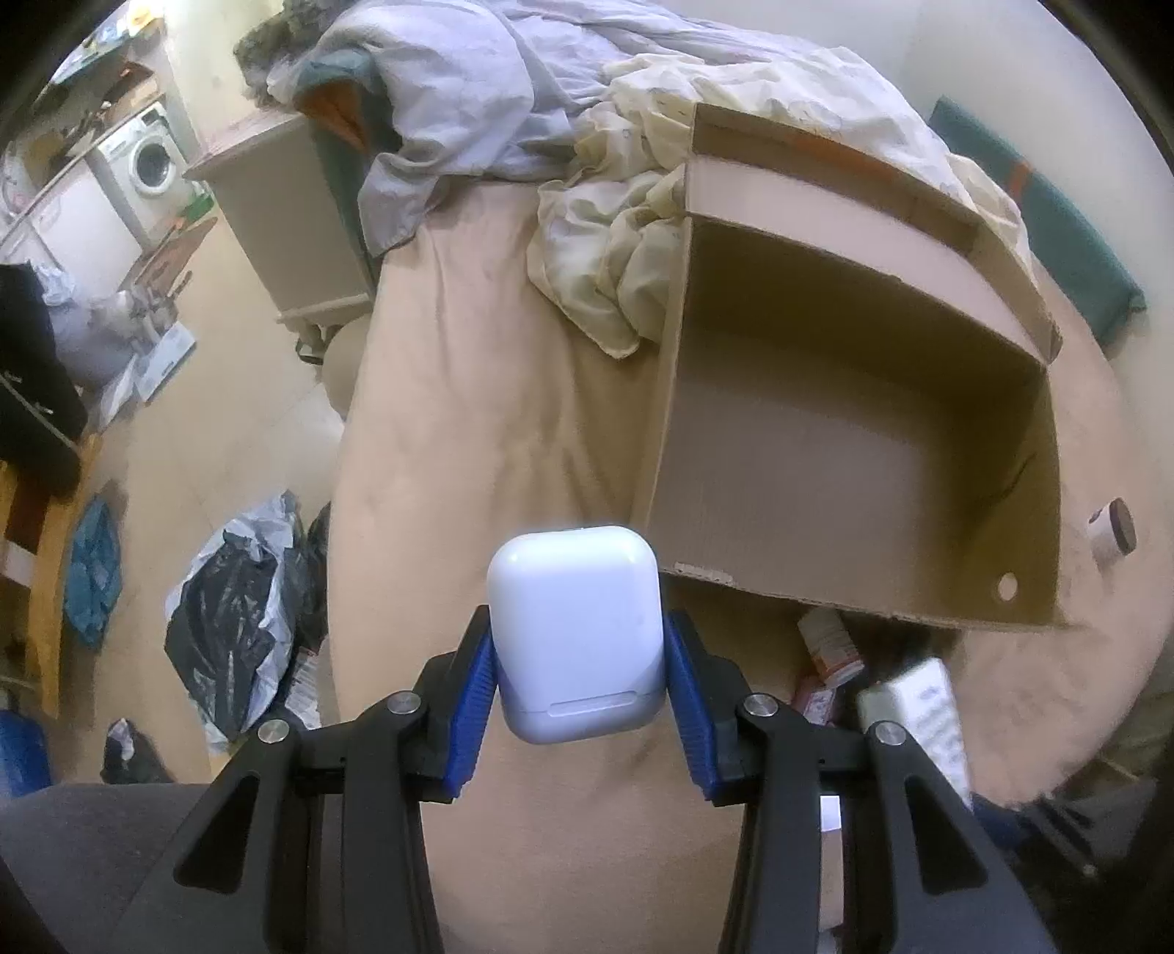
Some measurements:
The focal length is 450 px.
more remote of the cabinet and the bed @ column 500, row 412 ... cabinet
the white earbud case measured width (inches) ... 1.6
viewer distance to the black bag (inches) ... 20.1
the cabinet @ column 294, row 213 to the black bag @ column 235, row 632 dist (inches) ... 27.2
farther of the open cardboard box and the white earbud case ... open cardboard box
